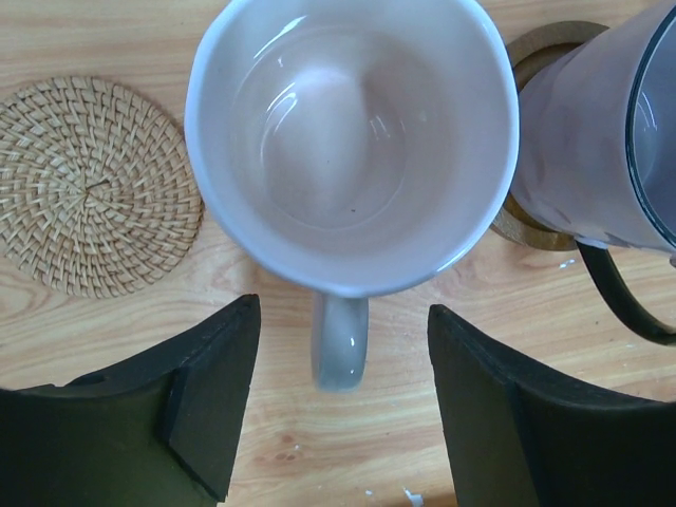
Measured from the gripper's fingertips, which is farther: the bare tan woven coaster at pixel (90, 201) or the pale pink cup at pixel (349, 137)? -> the bare tan woven coaster
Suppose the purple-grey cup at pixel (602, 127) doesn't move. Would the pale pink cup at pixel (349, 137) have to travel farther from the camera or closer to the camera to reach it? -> closer
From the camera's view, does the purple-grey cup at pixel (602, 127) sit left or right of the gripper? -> right
